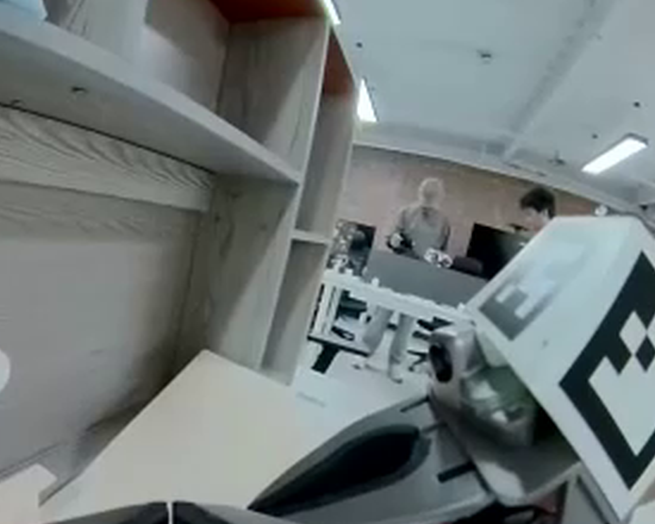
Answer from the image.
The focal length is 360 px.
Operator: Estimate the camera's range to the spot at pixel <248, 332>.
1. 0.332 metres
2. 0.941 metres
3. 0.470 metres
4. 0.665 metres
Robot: 3. 0.470 metres
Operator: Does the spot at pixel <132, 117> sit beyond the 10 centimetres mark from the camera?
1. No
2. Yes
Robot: 2. Yes
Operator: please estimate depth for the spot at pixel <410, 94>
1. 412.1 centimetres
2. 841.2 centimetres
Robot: 1. 412.1 centimetres
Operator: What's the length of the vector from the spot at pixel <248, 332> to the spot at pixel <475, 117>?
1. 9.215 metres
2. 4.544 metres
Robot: 2. 4.544 metres
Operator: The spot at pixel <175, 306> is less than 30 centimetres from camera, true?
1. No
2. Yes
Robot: 1. No
